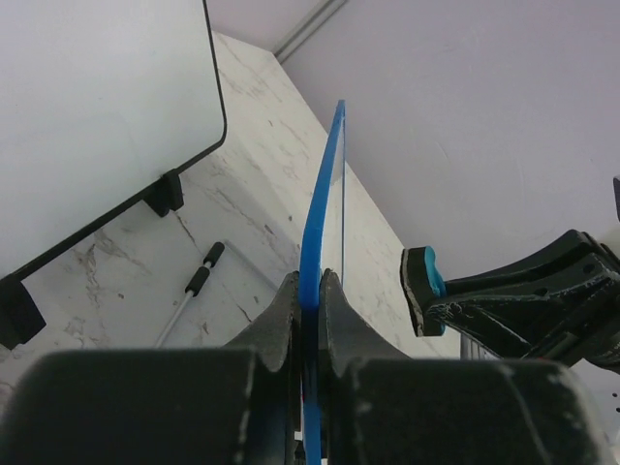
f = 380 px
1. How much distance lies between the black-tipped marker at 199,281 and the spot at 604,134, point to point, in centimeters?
about 72.2 centimeters
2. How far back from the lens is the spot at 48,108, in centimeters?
about 19.0 centimeters
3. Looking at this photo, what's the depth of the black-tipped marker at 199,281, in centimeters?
about 29.7 centimeters
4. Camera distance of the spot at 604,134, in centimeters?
about 65.0 centimeters
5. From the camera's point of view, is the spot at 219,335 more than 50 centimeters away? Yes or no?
no
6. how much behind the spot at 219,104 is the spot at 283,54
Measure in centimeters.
about 42.2 centimeters
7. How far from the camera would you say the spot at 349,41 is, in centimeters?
about 76.0 centimeters
